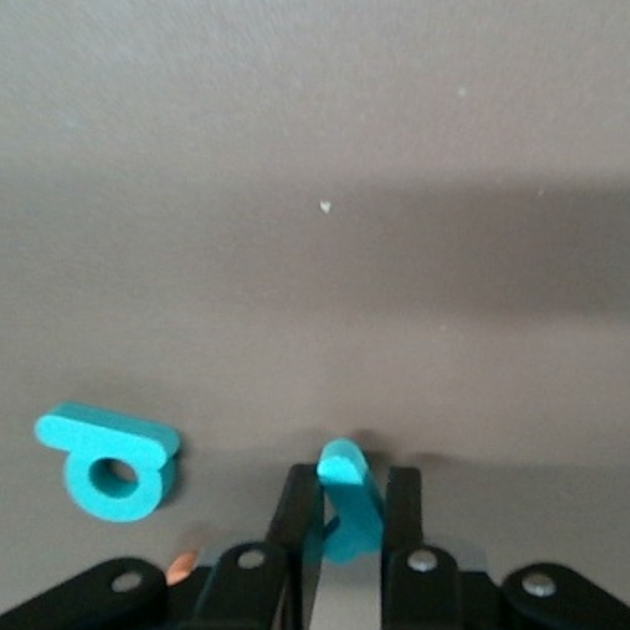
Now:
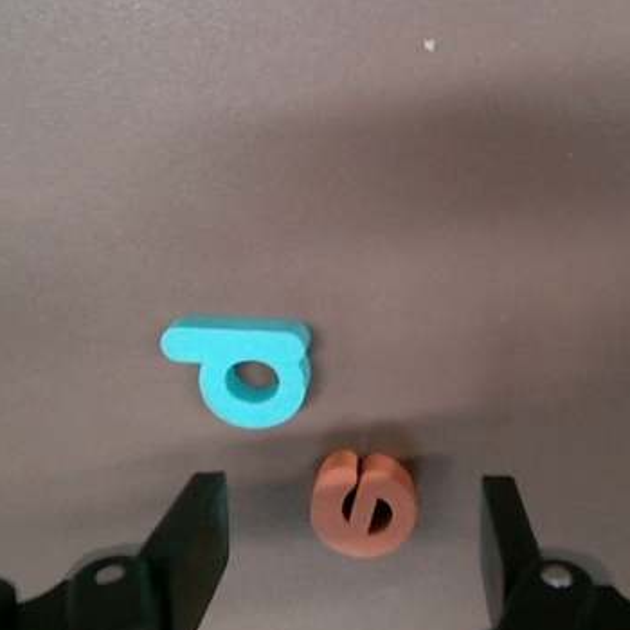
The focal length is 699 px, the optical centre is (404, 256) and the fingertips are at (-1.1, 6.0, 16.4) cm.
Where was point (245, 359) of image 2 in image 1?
[110, 456]
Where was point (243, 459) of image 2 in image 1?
[97, 545]
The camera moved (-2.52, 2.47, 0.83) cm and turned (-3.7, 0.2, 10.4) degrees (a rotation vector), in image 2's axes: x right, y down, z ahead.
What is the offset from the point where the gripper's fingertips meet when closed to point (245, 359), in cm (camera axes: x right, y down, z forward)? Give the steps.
In image 1: (110, 456)
Lens distortion: small
Without the rotation = (110, 456) rotated by (3.7, -0.2, -10.4) degrees = (149, 457)
Shift in y = 457 − 359 = 98 px
Pixels from centre = 457 − 256 = 201 px
Depth = (focal length × move down − pixels from centre × move ahead) ÷ shift = (699 × 2.47 − 201 × 0.83) ÷ 98 = (1726.53 − 166.83) ÷ 98 = 1559.7 ÷ 98 = 15.9 cm
Right of the camera = (x − centre x) × depth ÷ focal length = (245 − 404) × 15.9 ÷ 699 = -3.6 cm
Down from the camera = (y − centre y) × depth ÷ focal length = (359 − 256) × 15.9 ÷ 699 = 2.3 cm
From the fingertips = (right, down, depth) − fingertips = (-3.6, 2.3, 15.9) − (-1.1, 6.0, 16.4) = (-2.5, -3.7, -0.5) cm
Between the fingers? no
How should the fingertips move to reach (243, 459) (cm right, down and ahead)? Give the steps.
In image 1: (97, 545)
Lens distortion: small
Without the rotation = (97, 545) rotated by (3.7, -0.2, -10.4) degrees = (154, 543)
Shift in x = 154 − 243 = -89 px
Pixels from centre = 154 − 404 = -250 px
Depth = (focal length × move right − pixels from centre × move ahead) ÷ shift = (699 × (-2.52) − (-250) × 0.83) ÷ (-89) = (-1761.48 − (-207.5)) ÷ (-89) = -1553.98 ÷ (-89) = 17.5 cm
Right of the camera = (x − centre x) × depth ÷ focal length = (243 − 404) × 17.5 ÷ 699 = -4.0 cm
Down from the camera = (y − centre y) × depth ÷ focal length = (459 − 256) × 17.5 ÷ 699 = 5.1 cm
From the fingertips = (right, down, depth) − fingertips = (-4.0, 5.1, 17.5) − (-1.1, 6.0, 16.4) = (-2.9, -0.9, 1.1) cm
Between the fingers? maybe
